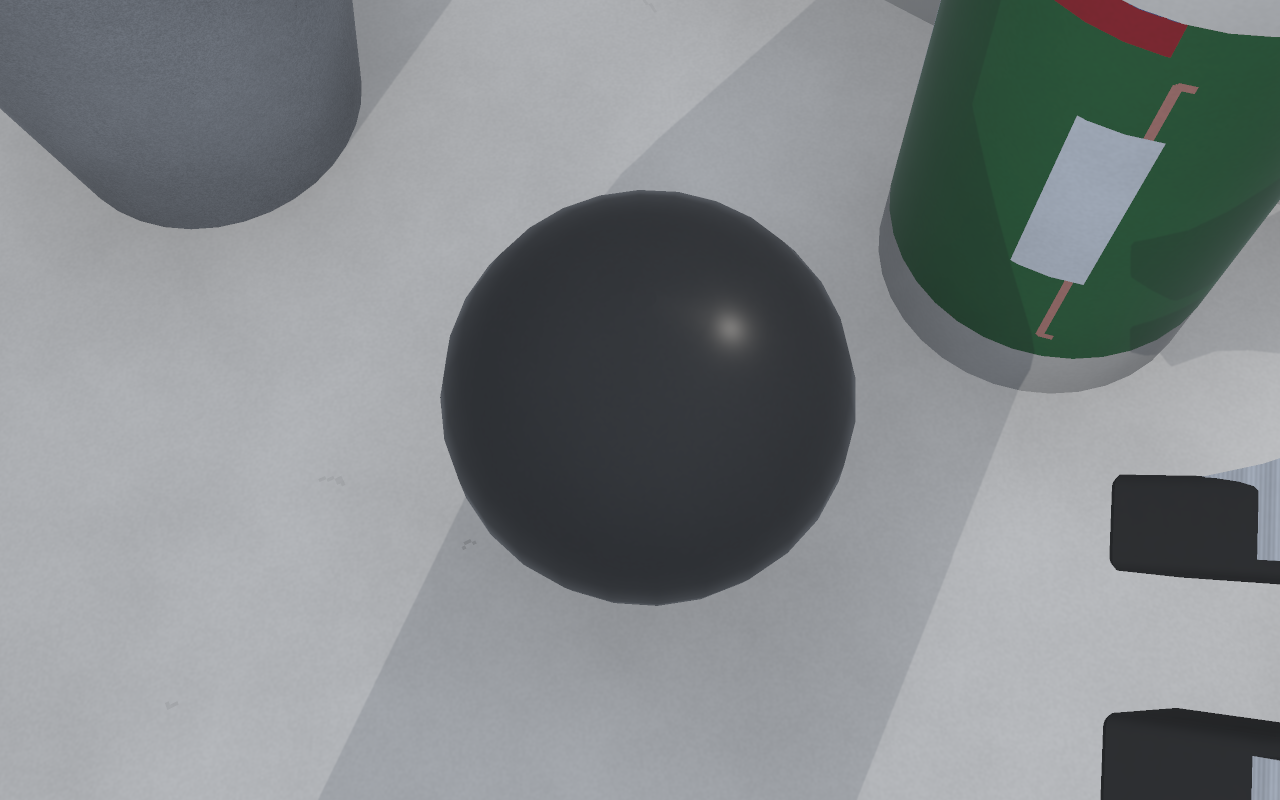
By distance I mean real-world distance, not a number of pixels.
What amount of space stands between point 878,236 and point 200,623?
149mm

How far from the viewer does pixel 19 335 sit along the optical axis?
0.256 meters

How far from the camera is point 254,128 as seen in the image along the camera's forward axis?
9.38 inches

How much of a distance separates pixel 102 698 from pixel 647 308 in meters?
0.124

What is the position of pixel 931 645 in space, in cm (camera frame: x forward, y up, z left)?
(22.6, -4.3, -5.1)

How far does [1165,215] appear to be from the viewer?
0.189 meters

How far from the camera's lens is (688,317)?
0.588ft

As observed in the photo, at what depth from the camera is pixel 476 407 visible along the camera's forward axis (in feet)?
0.618

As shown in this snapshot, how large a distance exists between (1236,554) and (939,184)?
0.368 ft

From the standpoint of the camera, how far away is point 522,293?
18.7 centimetres

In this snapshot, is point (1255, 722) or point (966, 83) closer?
point (1255, 722)

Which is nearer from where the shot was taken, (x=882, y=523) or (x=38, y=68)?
(x=38, y=68)

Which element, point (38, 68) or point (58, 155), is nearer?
point (38, 68)

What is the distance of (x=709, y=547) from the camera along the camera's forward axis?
0.611ft

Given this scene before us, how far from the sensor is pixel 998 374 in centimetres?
24.3

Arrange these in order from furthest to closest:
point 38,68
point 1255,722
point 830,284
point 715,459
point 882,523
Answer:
point 830,284, point 882,523, point 38,68, point 715,459, point 1255,722

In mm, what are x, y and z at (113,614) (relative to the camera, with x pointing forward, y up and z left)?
(231, -38, 94)

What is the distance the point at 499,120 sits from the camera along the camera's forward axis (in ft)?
0.902

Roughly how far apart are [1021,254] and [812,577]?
0.067 metres

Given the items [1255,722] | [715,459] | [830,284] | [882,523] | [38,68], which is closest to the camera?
[1255,722]

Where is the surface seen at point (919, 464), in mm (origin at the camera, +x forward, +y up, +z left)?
(240, -12, -52)

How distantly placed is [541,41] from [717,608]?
0.133 meters

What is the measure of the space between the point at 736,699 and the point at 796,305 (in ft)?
0.243
